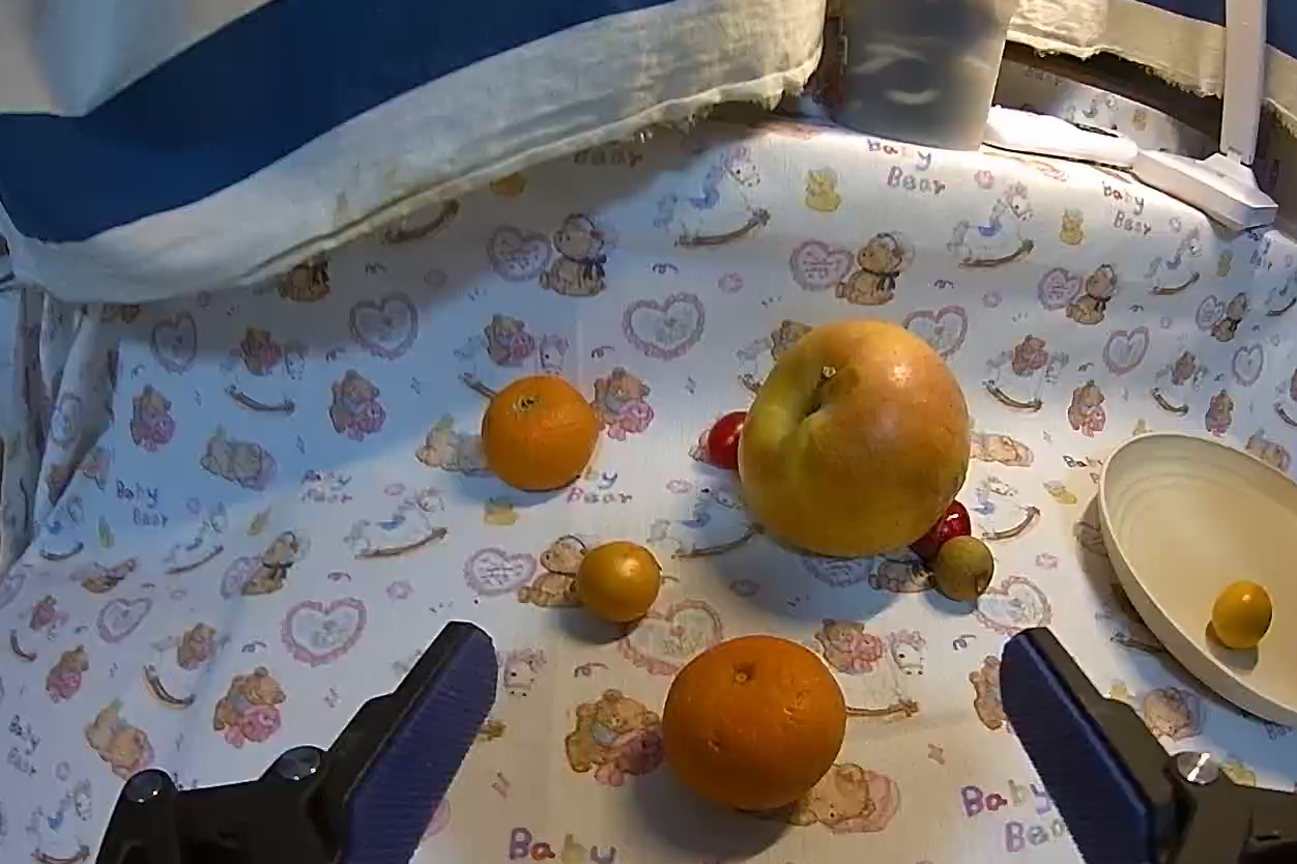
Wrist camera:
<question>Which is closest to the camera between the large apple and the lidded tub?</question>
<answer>I'd say the large apple.</answer>
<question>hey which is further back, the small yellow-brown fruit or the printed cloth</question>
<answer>The printed cloth, it's more distant.</answer>
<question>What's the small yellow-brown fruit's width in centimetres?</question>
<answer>I'd say 2.9 cm.</answer>
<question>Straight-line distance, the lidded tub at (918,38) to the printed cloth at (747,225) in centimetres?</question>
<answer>Roughly 12.1 cm.</answer>
